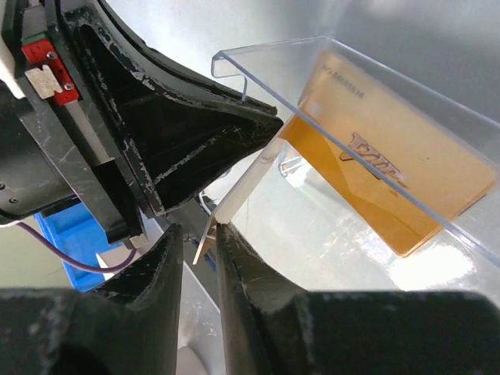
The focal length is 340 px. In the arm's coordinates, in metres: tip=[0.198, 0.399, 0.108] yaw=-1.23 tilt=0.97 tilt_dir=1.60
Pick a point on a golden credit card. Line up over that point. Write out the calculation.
Golden credit card: pixel (410, 148)
Spot straight below the gripper: (328, 163)
Gap right in the image ≈ 0.044 m
Gap up in the image ≈ 0.035 m
Image right, in the arm's axes = (cos(yaw), sin(yaw)) = (cos(-1.23), sin(-1.23)) = (0.334, -0.942)
Image up, in the arm's axes = (-sin(yaw), cos(yaw)) = (0.942, 0.334)
Move = gap right × image right + gap up × image up = 0.044 × (0.334, -0.942) + 0.035 × (0.942, 0.334) = (0.048, -0.030) m
Target = tip + move = (0.198, 0.399) + (0.048, -0.030) = (0.246, 0.369) m
Length of the move = √(0.048² + (-0.030)²) = 0.057 m
Lined up before the move (within 0.02 m)? 0.057 ≥ 0.02, so no
